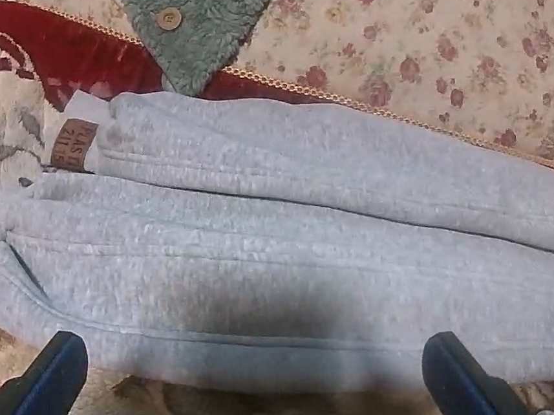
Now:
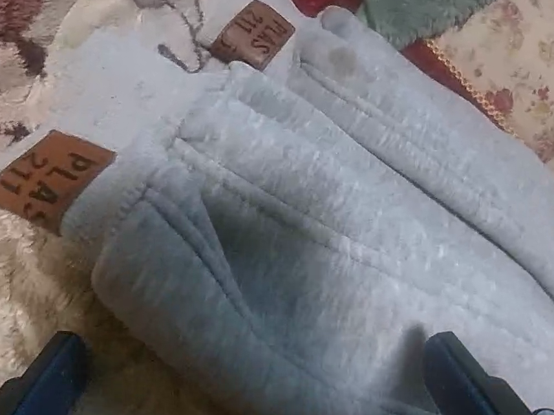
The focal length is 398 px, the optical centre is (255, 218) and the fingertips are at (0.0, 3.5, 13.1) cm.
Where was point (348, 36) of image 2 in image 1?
[118, 115]
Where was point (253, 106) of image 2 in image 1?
[49, 196]
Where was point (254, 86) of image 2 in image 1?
[51, 184]
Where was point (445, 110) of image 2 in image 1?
[210, 124]
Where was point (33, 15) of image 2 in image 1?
out of view
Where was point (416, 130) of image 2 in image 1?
[171, 155]
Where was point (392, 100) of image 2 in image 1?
[150, 145]
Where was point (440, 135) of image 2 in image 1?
[192, 148]
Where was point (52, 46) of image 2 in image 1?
out of view
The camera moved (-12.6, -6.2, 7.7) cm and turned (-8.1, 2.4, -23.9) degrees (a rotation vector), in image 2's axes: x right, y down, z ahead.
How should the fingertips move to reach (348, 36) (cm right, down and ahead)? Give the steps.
Same point in image 1: (118, 115)
Lens distortion: too large to triangulate
Depth by eye: about 20.7 cm
Right of the camera: about 5.3 cm
Down from the camera: about -10.4 cm
From the fingertips = (right, down, depth) - fingertips = (5.3, -10.4, 20.7) - (0.0, 3.5, 13.1) = (5.3, -13.9, 7.6) cm
Between the fingers? no
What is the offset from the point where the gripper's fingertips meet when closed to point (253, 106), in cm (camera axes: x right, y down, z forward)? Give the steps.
Same point in image 1: (49, 196)
Lens distortion: too large to triangulate
Depth by eye: about 15.5 cm
Right of the camera = (x - centre x) * depth / focal length = (253 - 255) * 15.5 / 398 = -0.1 cm
Down from the camera = (y - centre y) * depth / focal length = (106 - 218) * 15.5 / 398 = -4.4 cm
From the fingertips = (right, down, depth) - fingertips = (-0.1, -4.4, 15.5) - (0.0, 3.5, 13.1) = (-0.1, -7.9, 2.4) cm
Between the fingers? no
